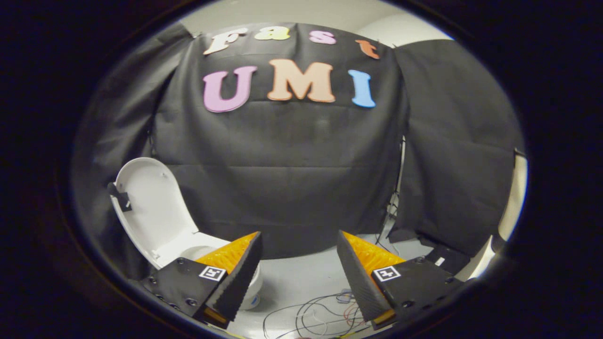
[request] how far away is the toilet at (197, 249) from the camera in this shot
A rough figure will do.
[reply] 0.43 m.
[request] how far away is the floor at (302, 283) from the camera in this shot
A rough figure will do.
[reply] 0.61 m.
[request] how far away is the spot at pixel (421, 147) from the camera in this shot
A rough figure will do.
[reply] 0.74 m.
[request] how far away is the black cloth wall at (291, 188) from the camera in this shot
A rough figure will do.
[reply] 0.76 m.
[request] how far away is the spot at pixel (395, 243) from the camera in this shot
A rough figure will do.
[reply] 0.91 m.
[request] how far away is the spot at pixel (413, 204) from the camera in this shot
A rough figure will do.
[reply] 0.87 m.
